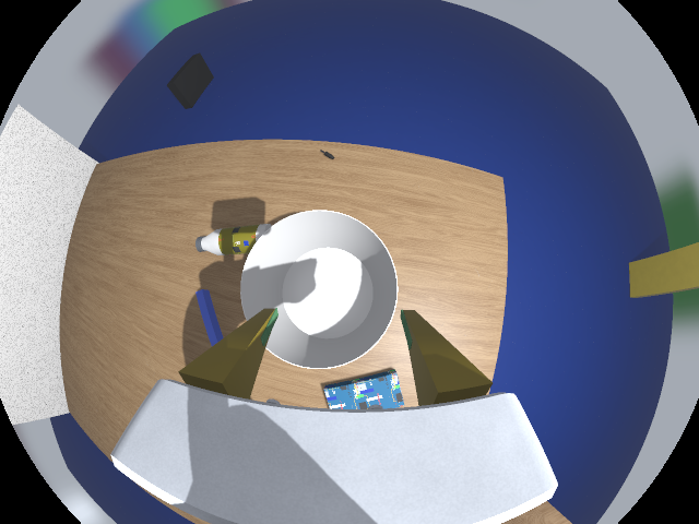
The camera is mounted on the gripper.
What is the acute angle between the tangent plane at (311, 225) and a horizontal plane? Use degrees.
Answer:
80 degrees
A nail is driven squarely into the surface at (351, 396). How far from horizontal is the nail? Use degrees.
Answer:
90 degrees
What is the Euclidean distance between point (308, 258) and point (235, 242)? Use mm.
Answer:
131 mm
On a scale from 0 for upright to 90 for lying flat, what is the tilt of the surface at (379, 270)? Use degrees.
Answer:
10 degrees
